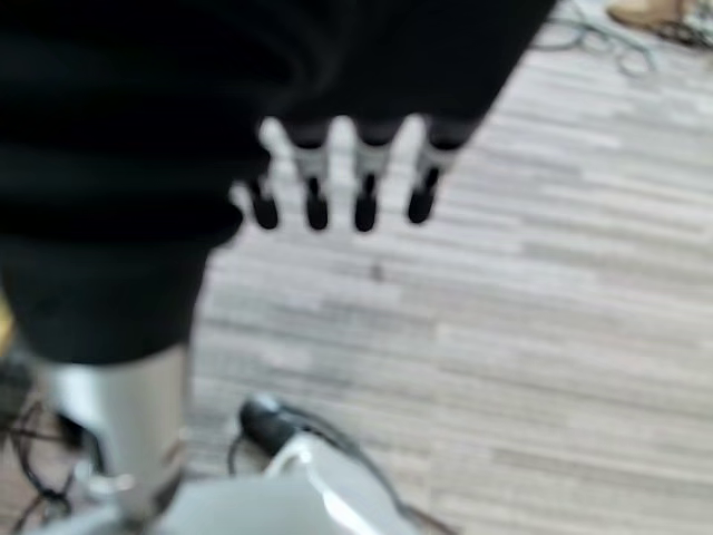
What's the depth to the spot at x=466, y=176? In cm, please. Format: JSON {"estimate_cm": 64.2}
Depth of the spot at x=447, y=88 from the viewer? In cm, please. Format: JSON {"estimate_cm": 13.7}
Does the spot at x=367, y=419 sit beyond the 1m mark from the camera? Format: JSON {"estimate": false}
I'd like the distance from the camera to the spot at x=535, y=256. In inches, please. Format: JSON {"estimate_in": 22.6}
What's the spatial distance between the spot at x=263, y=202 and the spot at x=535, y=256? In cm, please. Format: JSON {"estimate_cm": 50.8}
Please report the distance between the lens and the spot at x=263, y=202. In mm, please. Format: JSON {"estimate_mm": 223}
